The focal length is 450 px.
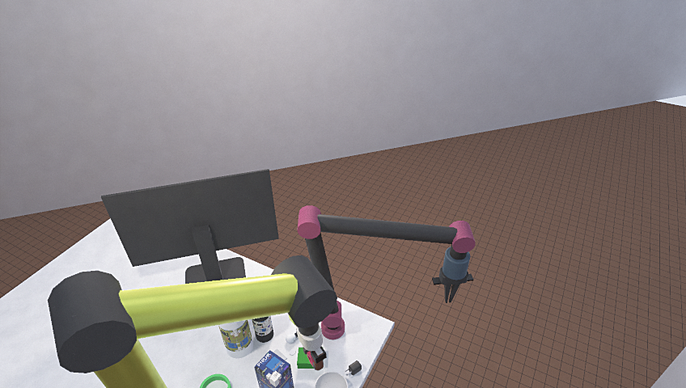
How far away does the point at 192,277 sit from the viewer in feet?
5.549

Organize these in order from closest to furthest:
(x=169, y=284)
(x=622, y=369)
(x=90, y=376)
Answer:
(x=90, y=376) < (x=169, y=284) < (x=622, y=369)

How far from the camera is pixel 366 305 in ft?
8.513

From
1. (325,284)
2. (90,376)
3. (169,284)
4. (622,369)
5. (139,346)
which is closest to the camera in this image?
(139,346)

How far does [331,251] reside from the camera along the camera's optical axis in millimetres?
2919

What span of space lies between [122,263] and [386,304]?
1435 millimetres

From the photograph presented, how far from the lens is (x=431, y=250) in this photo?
2917 mm

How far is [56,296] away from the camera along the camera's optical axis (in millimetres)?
619

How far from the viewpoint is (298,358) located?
1.411 m

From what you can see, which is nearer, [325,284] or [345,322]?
[325,284]

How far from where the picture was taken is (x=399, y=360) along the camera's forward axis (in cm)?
232.9

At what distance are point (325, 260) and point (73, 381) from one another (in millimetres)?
878

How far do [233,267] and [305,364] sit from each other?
508mm

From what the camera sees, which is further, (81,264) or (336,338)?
(81,264)

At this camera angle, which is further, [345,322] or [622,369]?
[622,369]

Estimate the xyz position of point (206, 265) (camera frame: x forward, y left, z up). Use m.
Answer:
(1.600, 0.483, -0.253)

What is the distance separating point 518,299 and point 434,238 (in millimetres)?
1667

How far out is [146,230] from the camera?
4.824 feet

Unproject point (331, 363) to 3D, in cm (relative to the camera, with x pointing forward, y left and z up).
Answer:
(143.0, 3.7, -53.6)

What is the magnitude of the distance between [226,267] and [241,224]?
0.862 ft

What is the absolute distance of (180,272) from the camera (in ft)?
5.664

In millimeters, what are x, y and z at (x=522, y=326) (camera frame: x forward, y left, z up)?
(2474, -986, -729)

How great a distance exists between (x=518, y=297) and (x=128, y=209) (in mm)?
2160
